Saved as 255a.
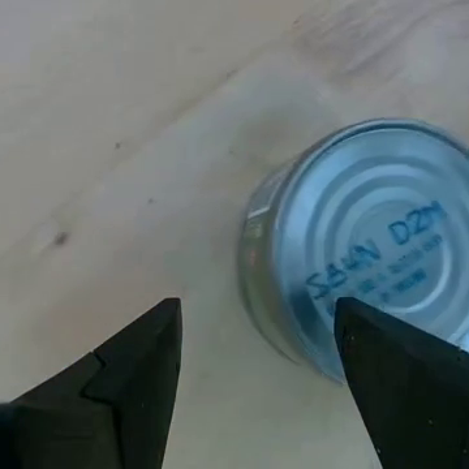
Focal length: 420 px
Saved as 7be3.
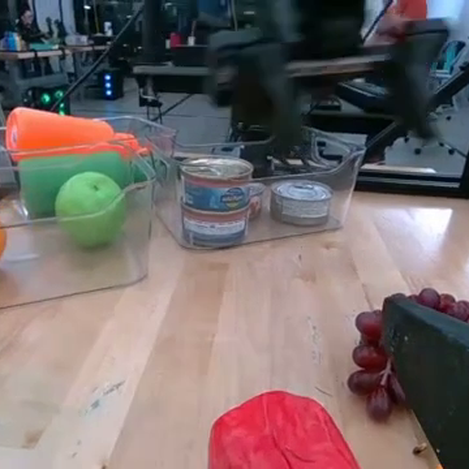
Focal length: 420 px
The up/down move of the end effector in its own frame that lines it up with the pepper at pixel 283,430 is 96 millimeters down.
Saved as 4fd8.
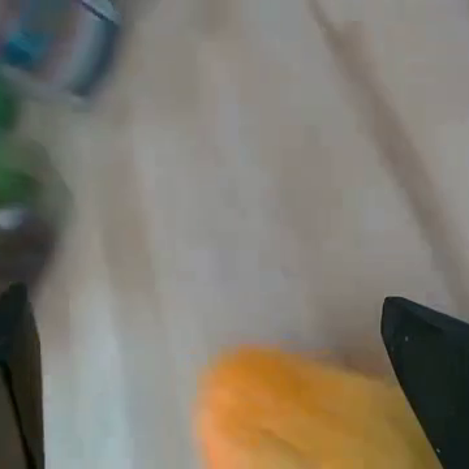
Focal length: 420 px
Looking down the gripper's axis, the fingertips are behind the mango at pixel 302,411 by 17 millimeters.
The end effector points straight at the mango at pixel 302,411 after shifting 17 millimeters right and 48 millimeters down.
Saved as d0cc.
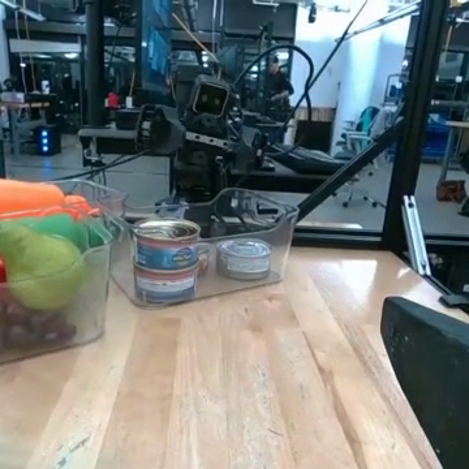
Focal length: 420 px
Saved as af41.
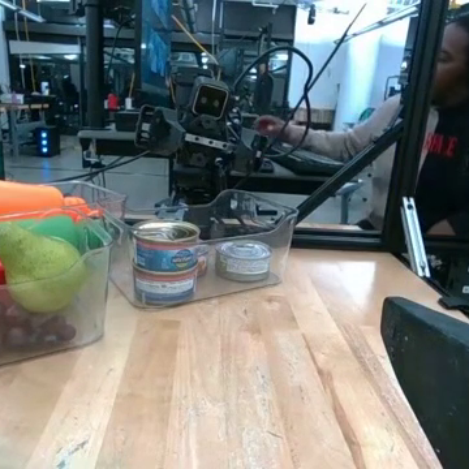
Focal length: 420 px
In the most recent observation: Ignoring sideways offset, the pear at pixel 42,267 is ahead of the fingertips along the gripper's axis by 260 millimeters.
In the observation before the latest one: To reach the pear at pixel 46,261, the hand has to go left.
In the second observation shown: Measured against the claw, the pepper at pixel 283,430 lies right.
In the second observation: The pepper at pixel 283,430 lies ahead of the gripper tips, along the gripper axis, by 57 millimeters.
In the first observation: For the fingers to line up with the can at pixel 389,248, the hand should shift 38 millimeters right.
